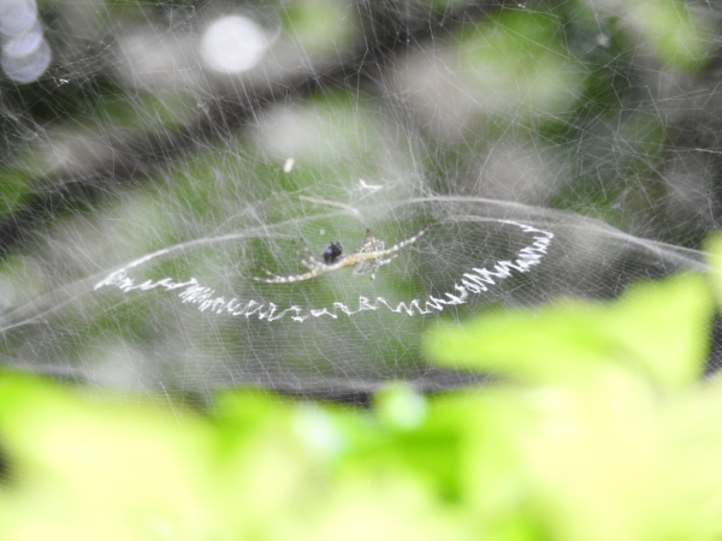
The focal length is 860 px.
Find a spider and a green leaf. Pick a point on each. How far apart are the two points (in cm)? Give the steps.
Spider: pixel (341, 261), depth ≈ 17.9 cm
Green leaf: pixel (589, 337), depth ≈ 19.0 cm
Offset across the image ≈ 5.7 cm
Depth offset = 19.0 - 17.9 = 1.1 cm
Distance = sqrt(offset across the image^2 + depth offset^2) = sqrt(5.7^2 + 1.1^2) = 5.8 cm
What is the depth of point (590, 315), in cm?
18.7
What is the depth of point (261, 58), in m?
0.167
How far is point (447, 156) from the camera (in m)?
0.173
